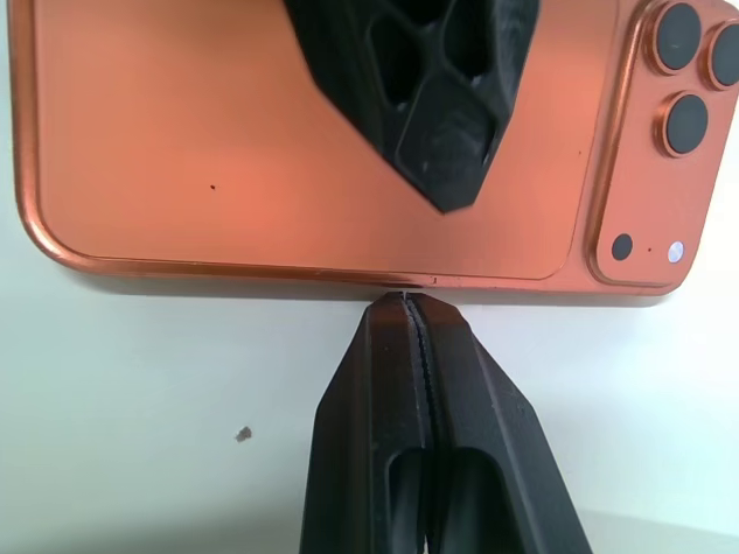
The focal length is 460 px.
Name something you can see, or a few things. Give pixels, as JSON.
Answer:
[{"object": "phone", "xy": [206, 137]}]

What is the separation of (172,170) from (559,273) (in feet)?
0.29

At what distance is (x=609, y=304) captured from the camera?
0.14m

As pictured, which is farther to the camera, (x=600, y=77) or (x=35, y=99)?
(x=600, y=77)

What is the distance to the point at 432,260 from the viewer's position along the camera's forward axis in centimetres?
9.5

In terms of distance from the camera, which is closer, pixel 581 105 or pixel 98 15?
pixel 98 15

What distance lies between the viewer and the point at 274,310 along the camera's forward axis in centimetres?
9.8

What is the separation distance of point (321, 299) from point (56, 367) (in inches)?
2.07

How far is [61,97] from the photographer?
7.1cm

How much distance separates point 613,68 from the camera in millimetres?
110

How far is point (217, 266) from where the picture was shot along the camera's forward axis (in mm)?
81

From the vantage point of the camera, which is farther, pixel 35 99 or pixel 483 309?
pixel 483 309

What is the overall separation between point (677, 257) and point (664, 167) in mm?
26

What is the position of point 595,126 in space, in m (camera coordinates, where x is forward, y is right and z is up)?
(0.110, 0.054, 0.036)

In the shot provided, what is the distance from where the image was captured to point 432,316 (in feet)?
0.25

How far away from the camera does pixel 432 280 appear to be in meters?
0.10

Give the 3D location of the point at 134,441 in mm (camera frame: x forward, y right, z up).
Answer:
(89, -46, -32)

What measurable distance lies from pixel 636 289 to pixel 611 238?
0.068 ft
